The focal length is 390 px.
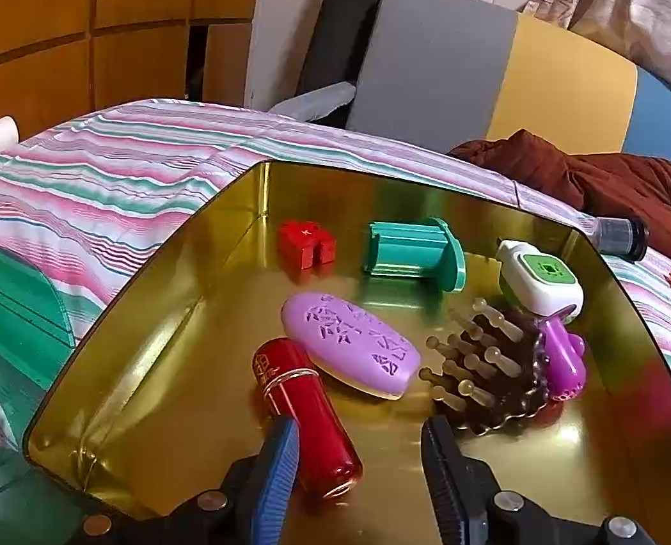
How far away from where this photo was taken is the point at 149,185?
355mm

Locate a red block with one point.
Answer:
[304,245]

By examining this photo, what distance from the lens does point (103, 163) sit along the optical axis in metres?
0.399

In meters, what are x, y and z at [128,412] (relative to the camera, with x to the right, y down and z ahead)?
(-0.099, 0.062, 0.158)

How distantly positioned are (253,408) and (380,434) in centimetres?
6.0

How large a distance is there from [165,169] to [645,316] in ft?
1.695

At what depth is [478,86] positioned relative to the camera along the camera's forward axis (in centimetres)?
91.6

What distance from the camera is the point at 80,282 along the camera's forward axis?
223mm

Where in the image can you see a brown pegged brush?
(496, 367)

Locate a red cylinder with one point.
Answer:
(304, 418)

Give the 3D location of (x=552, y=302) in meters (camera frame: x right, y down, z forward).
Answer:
(0.135, 0.016, 0.219)

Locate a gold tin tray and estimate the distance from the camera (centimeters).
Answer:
(164, 361), 18.8 centimeters

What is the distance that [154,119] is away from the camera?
0.555 metres

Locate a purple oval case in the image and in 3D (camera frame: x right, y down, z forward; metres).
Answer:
(352, 345), at (0.008, 0.033, 0.175)

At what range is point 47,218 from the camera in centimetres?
28.1

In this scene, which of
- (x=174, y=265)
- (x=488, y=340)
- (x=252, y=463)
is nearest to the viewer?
(x=252, y=463)

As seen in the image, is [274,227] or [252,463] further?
[274,227]

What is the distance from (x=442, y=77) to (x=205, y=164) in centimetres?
80.1

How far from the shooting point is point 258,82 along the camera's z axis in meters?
1.380

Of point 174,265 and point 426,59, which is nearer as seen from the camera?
point 174,265

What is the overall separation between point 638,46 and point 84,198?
1330 mm

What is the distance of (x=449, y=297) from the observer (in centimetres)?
26.2
